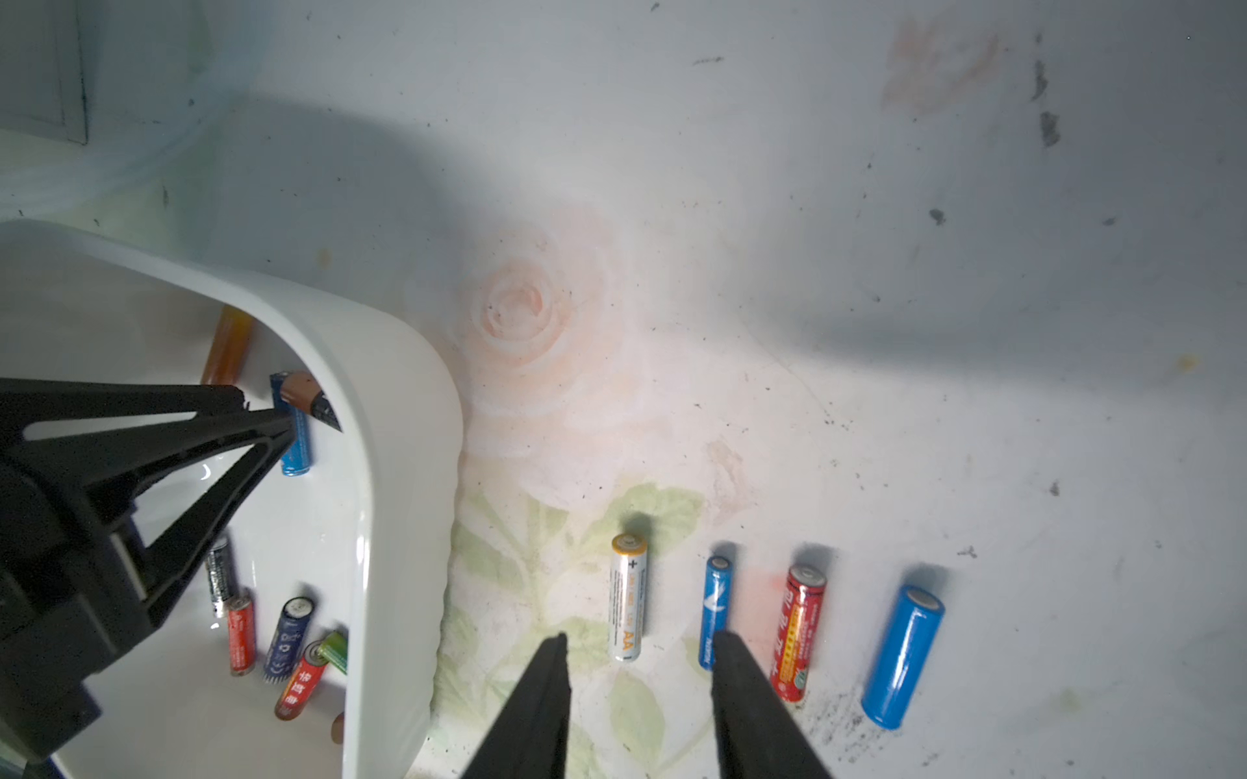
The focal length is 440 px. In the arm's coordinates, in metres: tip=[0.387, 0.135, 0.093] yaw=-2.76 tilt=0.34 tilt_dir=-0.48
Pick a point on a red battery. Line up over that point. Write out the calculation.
Red battery: at (807, 582)
Going straight down, the gripper lands at: (676, 493)
Offset right in the image ≈ 0.050 m
Offset up in the image ≈ -0.024 m
Image right, in the arm's axes = (cos(yaw), sin(yaw)) = (cos(-2.76), sin(-2.76)) = (-0.928, -0.372)
Image up, in the arm's axes = (-sin(yaw), cos(yaw)) = (0.372, -0.928)
Move = offset right × image right + offset up × image up = 0.050 × (-0.928, -0.372) + (-0.024) × (0.372, -0.928) = (-0.055, 0.004) m
New position = tip + move = (0.387, 0.135) + (-0.055, 0.004) = (0.332, 0.139) m
Distance to move = √((-0.055)² + 0.004²) = 0.055 m
Lined up before moving (within 0.02 m)? 0.055 ≥ 0.02, so no
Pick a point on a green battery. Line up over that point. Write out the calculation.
Green battery: at (335, 642)
Going straight down, the gripper lands at: (676, 493)
Offset right in the image ≈ -0.171 m
Offset up in the image ≈ -0.090 m
Image right, in the arm's axes = (cos(yaw), sin(yaw)) = (cos(-2.76), sin(-2.76)) = (-0.928, -0.372)
Image up, in the arm's axes = (-sin(yaw), cos(yaw)) = (0.372, -0.928)
Move = offset right × image right + offset up × image up = -0.171 × (-0.928, -0.372) + (-0.090) × (0.372, -0.928) = (0.125, 0.147) m
New position = tip + move = (0.387, 0.135) + (0.125, 0.147) = (0.512, 0.282) m
Distance to move = √(0.125² + 0.147²) = 0.193 m
Lined up before moving (within 0.02 m)? 0.193 ≥ 0.02, so no
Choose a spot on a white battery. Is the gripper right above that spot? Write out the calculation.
White battery: at (630, 550)
Going straight down, the gripper lands at: (676, 493)
Offset right in the image ≈ -0.016 m
Offset up in the image ≈ -0.019 m
Image right, in the arm's axes = (cos(yaw), sin(yaw)) = (cos(-2.76), sin(-2.76)) = (-0.928, -0.372)
Image up, in the arm's axes = (-sin(yaw), cos(yaw)) = (0.372, -0.928)
Move = offset right × image right + offset up × image up = -0.016 × (-0.928, -0.372) + (-0.019) × (0.372, -0.928) = (0.008, 0.024) m
New position = tip + move = (0.387, 0.135) + (0.008, 0.024) = (0.395, 0.159) m
Distance to move = √(0.008² + 0.024²) = 0.025 m
Lined up (within 0.02 m)? 0.025 ≥ 0.02, so no
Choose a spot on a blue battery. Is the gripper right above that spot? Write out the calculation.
Blue battery: at (919, 609)
Going straight down, the gripper lands at: (676, 493)
Offset right in the image ≈ 0.086 m
Offset up in the image ≈ -0.028 m
Image right, in the arm's axes = (cos(yaw), sin(yaw)) = (cos(-2.76), sin(-2.76)) = (-0.928, -0.372)
Image up, in the arm's axes = (-sin(yaw), cos(yaw)) = (0.372, -0.928)
Move = offset right × image right + offset up × image up = 0.086 × (-0.928, -0.372) + (-0.028) × (0.372, -0.928) = (-0.090, -0.006) m
New position = tip + move = (0.387, 0.135) + (-0.090, -0.006) = (0.297, 0.129) m
Distance to move = √((-0.090)² + (-0.006)²) = 0.090 m
Lined up (within 0.02 m)? 0.090 ≥ 0.02, so no
